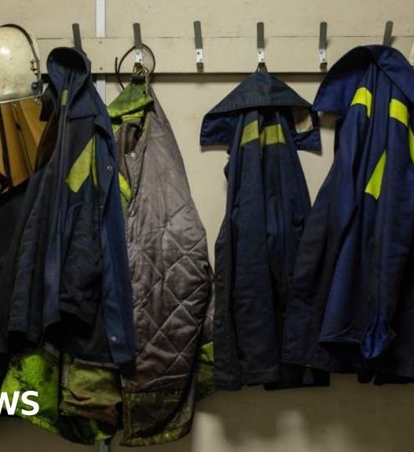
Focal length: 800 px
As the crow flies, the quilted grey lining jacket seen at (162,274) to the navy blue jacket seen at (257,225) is 0.26 m.
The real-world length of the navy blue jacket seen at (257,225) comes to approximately 0.77 m.
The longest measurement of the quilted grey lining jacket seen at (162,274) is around 0.88 m.
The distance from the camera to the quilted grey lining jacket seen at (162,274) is 1.98 m.
